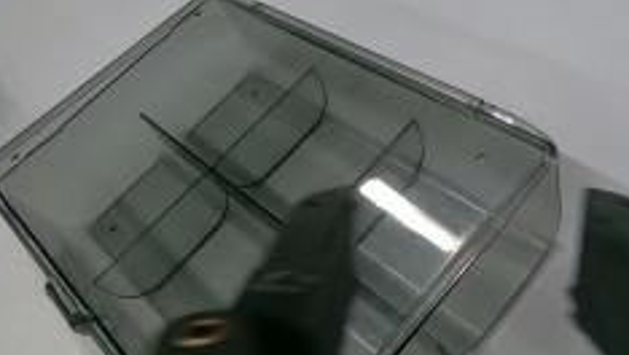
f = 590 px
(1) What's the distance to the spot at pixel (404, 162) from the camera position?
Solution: 23.2 cm, roughly.
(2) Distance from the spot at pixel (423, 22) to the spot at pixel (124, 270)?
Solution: I'd say 17.5 cm.
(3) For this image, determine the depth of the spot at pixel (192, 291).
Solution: 23.9 cm or so.
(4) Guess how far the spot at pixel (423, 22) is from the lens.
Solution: About 27.8 cm.
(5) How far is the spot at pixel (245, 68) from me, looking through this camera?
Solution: Somewhere near 30.0 cm.
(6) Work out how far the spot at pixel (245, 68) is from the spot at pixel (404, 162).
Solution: Roughly 10.9 cm in a straight line.
